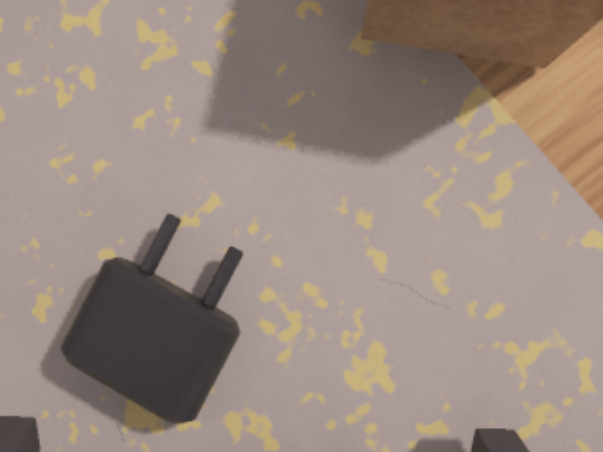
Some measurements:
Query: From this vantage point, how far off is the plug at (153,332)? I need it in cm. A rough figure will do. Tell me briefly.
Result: The plug at (153,332) has a depth from the camera of 13 centimetres.
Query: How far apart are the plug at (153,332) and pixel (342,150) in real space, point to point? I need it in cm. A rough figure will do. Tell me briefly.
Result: Going straight from the plug at (153,332) to pixel (342,150) covers 7 centimetres.
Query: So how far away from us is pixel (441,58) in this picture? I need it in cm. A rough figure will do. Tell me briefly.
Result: Pixel (441,58) is at a depth of 15 centimetres.
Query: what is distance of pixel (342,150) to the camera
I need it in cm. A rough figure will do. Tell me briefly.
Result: From the lens, pixel (342,150) is about 15 centimetres away.
